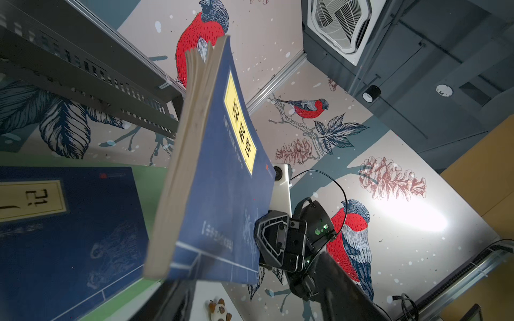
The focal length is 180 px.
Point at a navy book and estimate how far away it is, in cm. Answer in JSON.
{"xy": [218, 185], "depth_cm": 10.8}
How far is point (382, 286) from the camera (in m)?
0.69
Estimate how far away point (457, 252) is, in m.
0.66
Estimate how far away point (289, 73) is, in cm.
89.9
